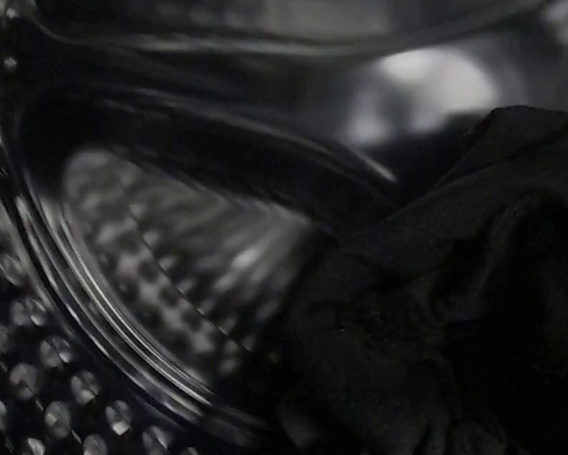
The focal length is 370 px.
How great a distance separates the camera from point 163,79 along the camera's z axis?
0.18m

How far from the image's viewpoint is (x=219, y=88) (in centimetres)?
16.3

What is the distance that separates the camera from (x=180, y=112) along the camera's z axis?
17.8 centimetres

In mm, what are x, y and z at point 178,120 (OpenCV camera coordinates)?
(-51, -49, 180)

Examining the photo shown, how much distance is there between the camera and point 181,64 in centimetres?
17.0

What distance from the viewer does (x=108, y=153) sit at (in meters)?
0.20

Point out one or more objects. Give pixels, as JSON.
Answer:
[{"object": "black garment", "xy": [548, 278]}]

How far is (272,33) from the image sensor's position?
0.488 feet

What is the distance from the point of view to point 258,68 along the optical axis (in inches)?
6.09

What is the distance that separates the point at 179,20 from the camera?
0.537 ft
